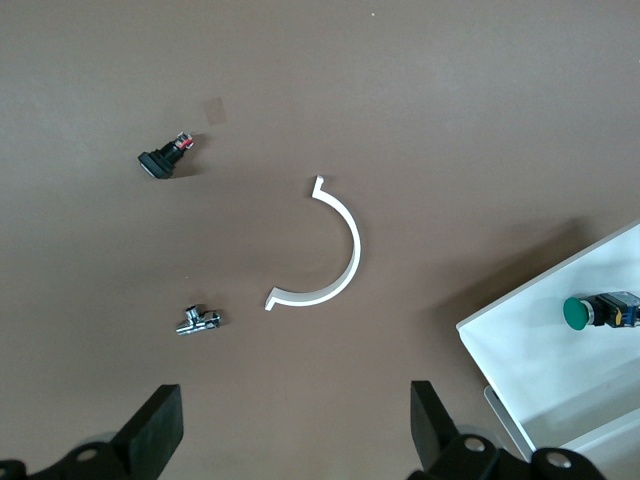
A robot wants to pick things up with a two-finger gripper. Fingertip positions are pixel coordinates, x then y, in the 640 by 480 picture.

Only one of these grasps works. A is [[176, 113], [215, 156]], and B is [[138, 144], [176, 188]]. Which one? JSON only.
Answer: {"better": "B", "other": "slips"}

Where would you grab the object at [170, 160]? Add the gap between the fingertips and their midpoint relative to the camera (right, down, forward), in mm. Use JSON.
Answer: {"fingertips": [[159, 129], [180, 188]], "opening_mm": 73, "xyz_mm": [-186, -103, 469]}

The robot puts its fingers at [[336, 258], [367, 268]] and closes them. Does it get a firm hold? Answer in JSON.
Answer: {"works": true}

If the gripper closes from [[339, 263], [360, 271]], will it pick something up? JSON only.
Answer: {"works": true}

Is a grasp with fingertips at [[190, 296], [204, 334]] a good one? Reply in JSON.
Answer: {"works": true}

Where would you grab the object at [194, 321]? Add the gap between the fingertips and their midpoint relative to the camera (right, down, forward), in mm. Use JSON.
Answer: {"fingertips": [[191, 298], [202, 332]], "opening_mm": 55, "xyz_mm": [-178, 101, 546]}

